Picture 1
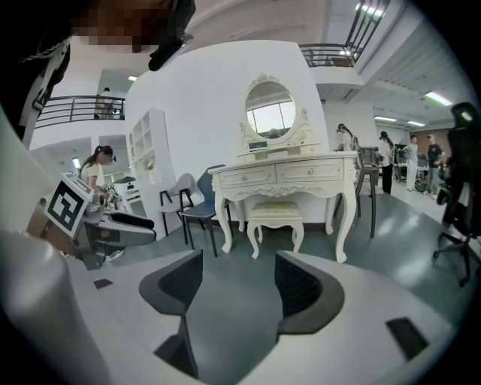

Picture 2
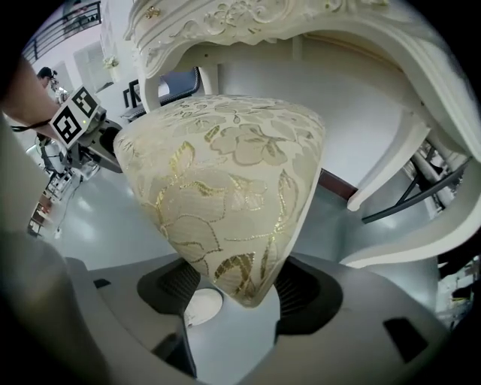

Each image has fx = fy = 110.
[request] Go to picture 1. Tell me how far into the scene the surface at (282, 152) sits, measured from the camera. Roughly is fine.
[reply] Approximately 72 cm.
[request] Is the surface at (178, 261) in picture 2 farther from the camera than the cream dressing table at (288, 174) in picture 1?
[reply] Nope.
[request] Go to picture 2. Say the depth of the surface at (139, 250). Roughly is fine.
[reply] Approximately 38 cm.
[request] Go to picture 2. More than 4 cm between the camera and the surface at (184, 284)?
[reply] Yep.
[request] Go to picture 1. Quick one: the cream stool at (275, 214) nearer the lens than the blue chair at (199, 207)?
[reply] Yep.
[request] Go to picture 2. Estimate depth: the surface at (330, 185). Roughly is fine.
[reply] Approximately 49 cm.
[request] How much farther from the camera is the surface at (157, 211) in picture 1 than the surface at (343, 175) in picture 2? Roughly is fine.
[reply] 82 cm.
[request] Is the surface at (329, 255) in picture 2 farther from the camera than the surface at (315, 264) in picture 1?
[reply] Yep.
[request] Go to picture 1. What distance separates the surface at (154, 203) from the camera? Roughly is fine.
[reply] Approximately 124 cm.
